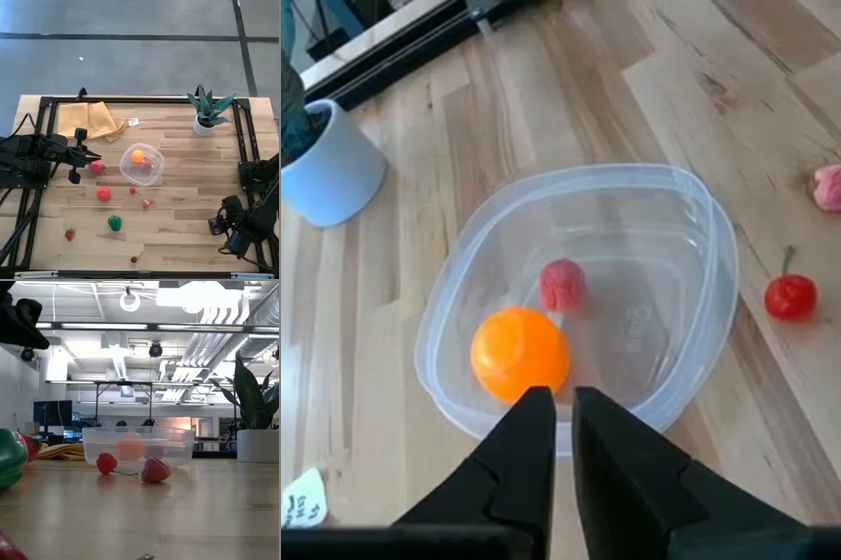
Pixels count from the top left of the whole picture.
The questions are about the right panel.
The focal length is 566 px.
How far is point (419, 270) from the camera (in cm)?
43.4
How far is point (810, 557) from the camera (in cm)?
3.6
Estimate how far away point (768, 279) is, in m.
0.29
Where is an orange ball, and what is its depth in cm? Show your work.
Location: (520, 353)
Edge pixels: (471, 362), (568, 343)
Size in the image = √((568 - 471)² + (362 - 343)²) = 99 px
Actual size ≈ 5.4 cm
Distance = focal length · actual size / size in the image = 566 · 5.4 / 99 = 30.9 cm
